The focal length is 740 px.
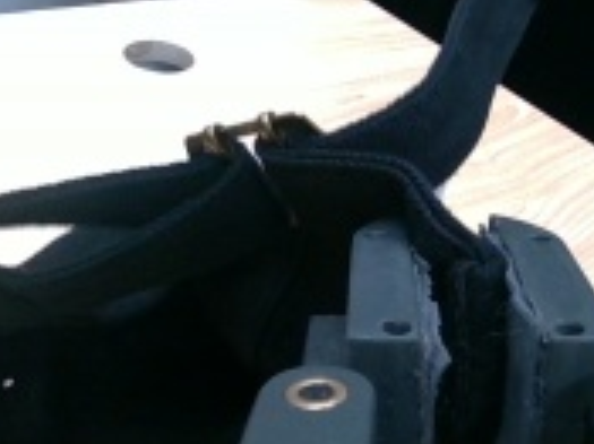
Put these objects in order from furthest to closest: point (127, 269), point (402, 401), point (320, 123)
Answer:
point (320, 123) → point (127, 269) → point (402, 401)

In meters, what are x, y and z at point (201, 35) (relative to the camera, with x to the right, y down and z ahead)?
(-0.070, -0.141, 0.573)

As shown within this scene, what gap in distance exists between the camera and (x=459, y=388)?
0.310 feet

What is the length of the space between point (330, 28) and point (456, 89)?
50.6 centimetres

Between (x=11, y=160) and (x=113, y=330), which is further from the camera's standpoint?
(x=11, y=160)

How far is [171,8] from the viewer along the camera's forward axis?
60.2 cm

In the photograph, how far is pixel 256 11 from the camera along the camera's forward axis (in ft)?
2.056

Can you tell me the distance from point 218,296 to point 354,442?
8.5cm

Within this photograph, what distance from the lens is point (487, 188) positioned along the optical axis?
0.479 meters

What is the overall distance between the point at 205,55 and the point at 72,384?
1.393 feet

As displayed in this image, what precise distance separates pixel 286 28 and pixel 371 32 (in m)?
0.078

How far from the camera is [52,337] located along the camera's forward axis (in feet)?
0.475

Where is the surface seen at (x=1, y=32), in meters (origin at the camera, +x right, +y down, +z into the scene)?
(-0.196, -0.127, 0.519)

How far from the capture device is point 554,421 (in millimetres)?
78

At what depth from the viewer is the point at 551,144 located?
1.789 feet

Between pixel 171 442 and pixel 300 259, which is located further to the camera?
pixel 171 442

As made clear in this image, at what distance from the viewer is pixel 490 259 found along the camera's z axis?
0.097 m

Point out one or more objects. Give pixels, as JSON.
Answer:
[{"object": "adjusting strap", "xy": [470, 69]}]
